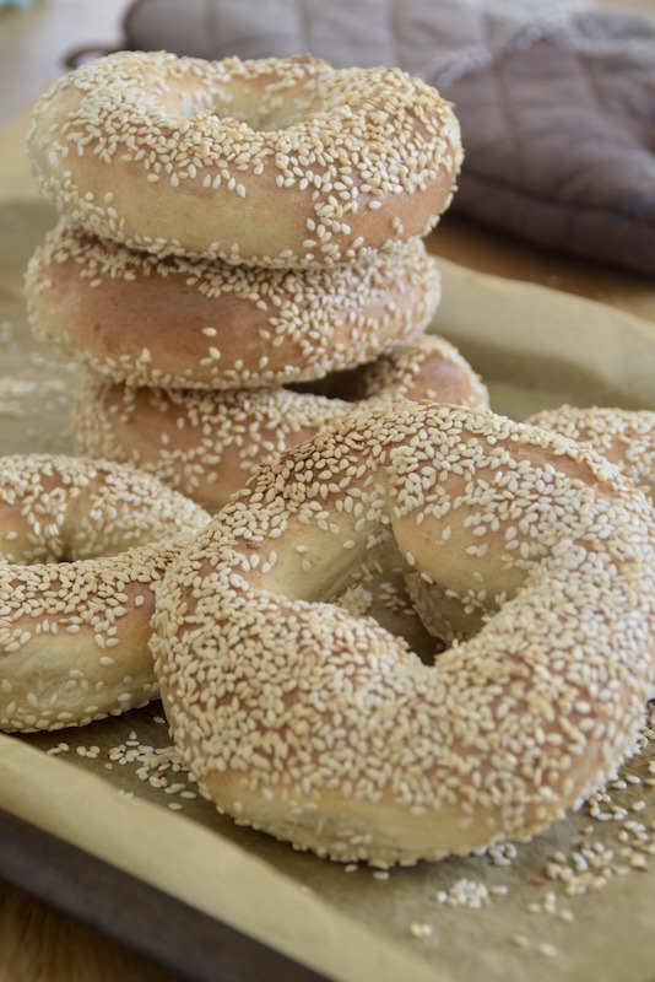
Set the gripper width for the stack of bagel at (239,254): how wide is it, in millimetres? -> 122
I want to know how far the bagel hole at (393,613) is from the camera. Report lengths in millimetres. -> 458
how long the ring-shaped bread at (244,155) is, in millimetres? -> 103
